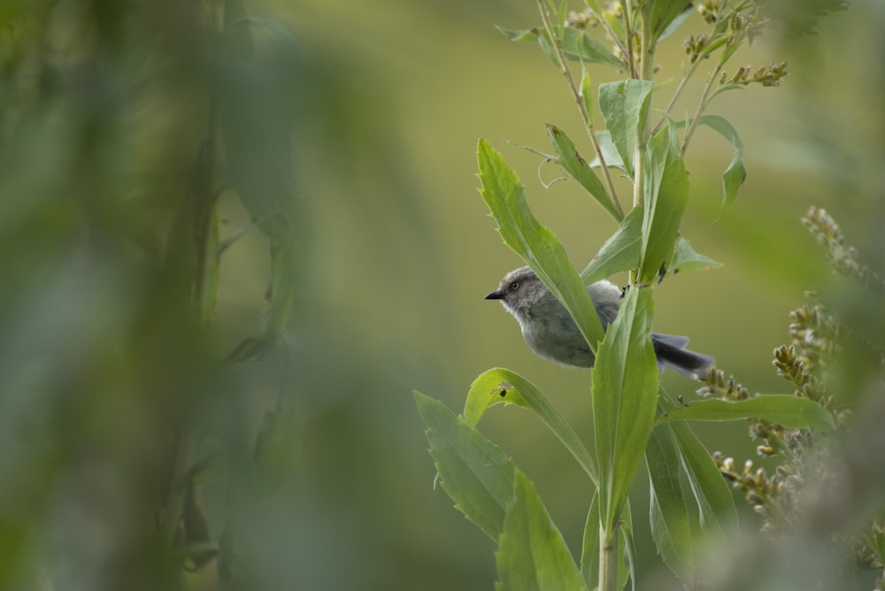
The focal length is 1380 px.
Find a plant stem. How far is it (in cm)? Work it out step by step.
Pixel: (643, 126)
Endpoints: (636, 205), (647, 14)
Size in pixels = √((647 − 636)² + (205 − 14)²) = 191 px
True size ≈ 8.6 cm
Depth = focal length × true size / size in pixels = 1380 × 8.6 / 191 = 62.1 cm
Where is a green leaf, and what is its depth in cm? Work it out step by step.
Pixel: (623, 400)
Endpoints: (609, 531), (635, 288)
Size in pixels = √((635 − 609)² + (531 − 288)²) = 244 px
True size ≈ 10.2 cm
Depth = focal length × true size / size in pixels = 1380 × 10.2 / 244 = 57.7 cm
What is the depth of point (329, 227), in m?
0.447
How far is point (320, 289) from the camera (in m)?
0.449
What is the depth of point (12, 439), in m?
0.437
